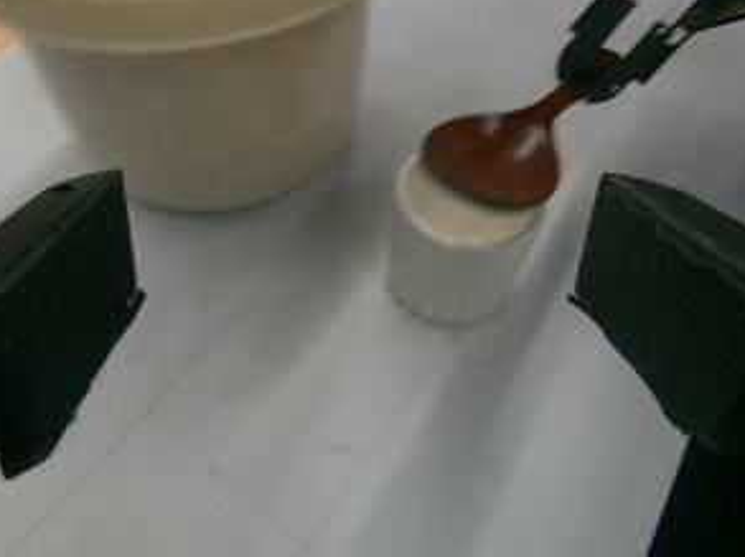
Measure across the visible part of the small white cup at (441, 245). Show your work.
Real size: about 5.9 cm
Opposite edges: (393, 226), (515, 276)
Apparent size = sqrt((515 - 393)^2 + (276 - 226)^2) = 132 px
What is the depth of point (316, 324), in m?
0.278
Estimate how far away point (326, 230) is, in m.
0.313
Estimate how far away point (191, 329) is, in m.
0.277
